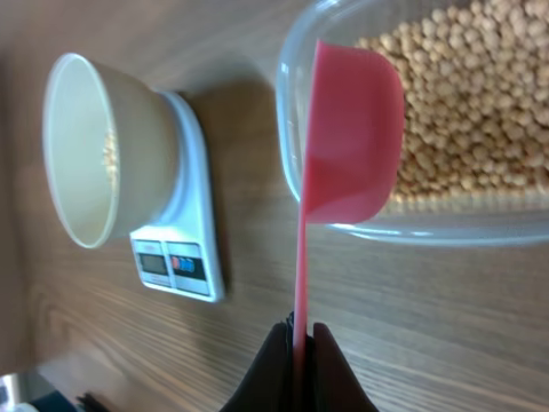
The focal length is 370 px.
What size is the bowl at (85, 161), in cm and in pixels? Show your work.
Actual size ≈ 13.3 cm
Edges: (110, 69), (110, 237)
Apparent size = 237 - 69 = 168 px
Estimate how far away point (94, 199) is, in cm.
39.0
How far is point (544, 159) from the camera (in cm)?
15.8
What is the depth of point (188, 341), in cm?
42.9
